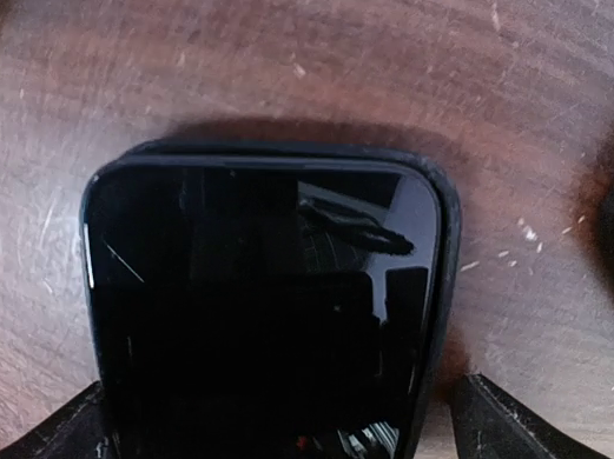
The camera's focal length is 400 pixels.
Image up/down needed from the gripper axis for the black phone near 270,280 = up
